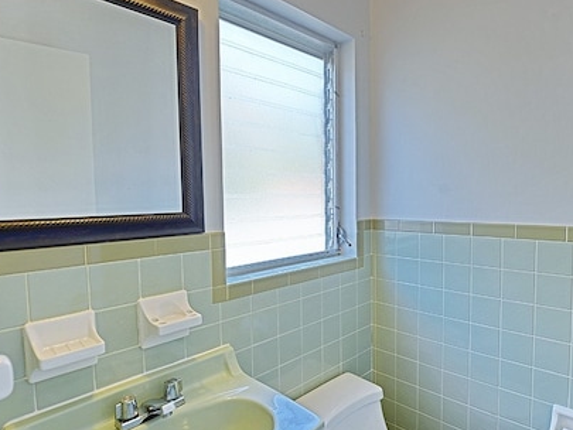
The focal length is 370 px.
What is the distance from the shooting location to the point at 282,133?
1557mm

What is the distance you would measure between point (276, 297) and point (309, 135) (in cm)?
74

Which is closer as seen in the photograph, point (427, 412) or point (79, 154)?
point (79, 154)

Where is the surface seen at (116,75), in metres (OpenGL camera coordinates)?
(-0.42, 0.36, -1.03)

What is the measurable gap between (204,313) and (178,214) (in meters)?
0.31

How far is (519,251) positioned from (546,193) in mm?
229

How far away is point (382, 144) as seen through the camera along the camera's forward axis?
1662mm

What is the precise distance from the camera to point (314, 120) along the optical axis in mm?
1681

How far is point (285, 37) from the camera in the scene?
1.55 meters

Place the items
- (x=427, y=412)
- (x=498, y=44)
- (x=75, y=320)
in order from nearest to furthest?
1. (x=75, y=320)
2. (x=498, y=44)
3. (x=427, y=412)

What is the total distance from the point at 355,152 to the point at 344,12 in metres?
0.59

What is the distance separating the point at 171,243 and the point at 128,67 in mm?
483

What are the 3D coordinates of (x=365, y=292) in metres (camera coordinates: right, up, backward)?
(0.38, -0.36, -1.71)

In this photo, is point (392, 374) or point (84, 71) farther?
point (392, 374)

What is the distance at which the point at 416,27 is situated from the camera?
1.51m

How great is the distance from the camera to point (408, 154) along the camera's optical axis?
1.56 meters

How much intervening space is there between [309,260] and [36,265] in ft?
3.15

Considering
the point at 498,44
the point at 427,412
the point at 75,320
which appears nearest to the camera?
the point at 75,320

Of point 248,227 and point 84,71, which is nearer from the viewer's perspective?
point 84,71

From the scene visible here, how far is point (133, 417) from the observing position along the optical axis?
1.00 meters

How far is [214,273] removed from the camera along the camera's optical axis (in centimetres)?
120

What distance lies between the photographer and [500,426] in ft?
4.36

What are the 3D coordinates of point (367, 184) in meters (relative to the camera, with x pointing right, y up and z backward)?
(0.39, 0.14, -1.71)
